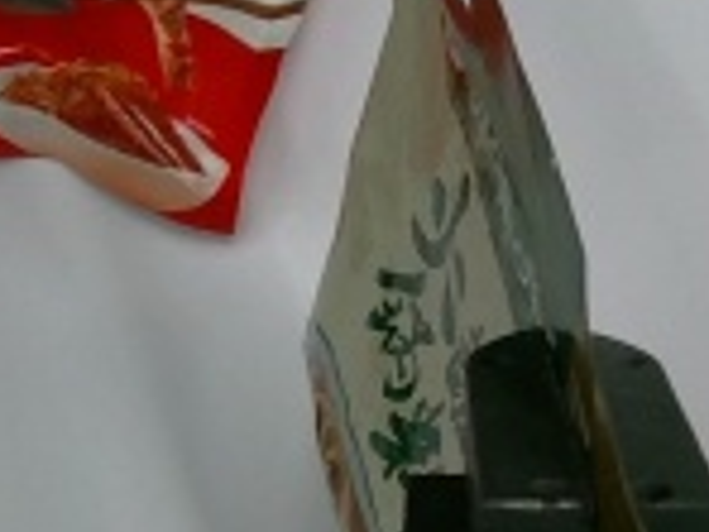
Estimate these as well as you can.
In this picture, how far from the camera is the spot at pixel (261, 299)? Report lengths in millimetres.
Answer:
Roughly 299 millimetres.
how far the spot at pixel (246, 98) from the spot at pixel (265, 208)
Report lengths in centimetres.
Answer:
Roughly 3.2 centimetres.
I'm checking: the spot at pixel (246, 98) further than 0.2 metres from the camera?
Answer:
Yep.
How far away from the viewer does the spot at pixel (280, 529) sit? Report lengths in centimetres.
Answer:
Roughly 26.9 centimetres.
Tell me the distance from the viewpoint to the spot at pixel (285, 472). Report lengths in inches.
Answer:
Roughly 10.9 inches.
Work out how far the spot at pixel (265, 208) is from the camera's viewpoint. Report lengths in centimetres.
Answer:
Roughly 31.3 centimetres.
